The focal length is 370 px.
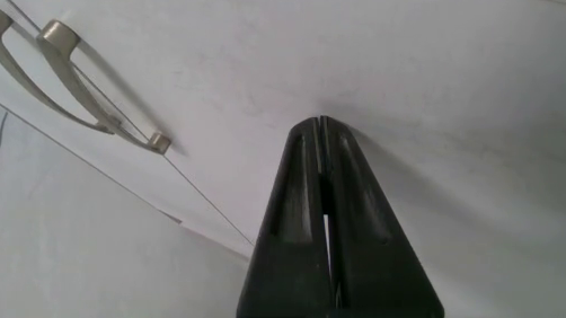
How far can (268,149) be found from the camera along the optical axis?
0.213 m

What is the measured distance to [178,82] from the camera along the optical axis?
0.617ft

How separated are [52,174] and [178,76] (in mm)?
1118

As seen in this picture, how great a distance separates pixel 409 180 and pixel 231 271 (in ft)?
2.705

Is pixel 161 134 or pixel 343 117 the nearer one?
pixel 343 117

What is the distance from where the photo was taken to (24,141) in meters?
1.166

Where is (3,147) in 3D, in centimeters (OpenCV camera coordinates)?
(-86.3, -3.7, 117.1)

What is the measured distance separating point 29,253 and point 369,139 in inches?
46.07

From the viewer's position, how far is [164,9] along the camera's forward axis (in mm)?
139

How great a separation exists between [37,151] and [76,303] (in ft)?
1.584

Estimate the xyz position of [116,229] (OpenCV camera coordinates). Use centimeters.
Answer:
(-44.4, 18.7, 101.0)

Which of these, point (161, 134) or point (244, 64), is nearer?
point (244, 64)

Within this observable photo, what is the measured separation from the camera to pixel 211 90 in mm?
180

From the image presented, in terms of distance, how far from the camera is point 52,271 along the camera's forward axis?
1.001m

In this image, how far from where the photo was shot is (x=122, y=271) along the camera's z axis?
0.966m

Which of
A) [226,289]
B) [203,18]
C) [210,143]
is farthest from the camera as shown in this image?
[226,289]

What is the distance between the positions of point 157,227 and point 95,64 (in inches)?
33.23

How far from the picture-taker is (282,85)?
0.479 ft

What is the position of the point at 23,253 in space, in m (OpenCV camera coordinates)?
(-0.704, 0.255, 1.032)

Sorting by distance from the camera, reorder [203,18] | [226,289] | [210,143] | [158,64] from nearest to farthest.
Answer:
[203,18]
[158,64]
[210,143]
[226,289]

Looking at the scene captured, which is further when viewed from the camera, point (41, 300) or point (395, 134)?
point (41, 300)

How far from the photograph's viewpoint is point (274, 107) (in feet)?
0.541
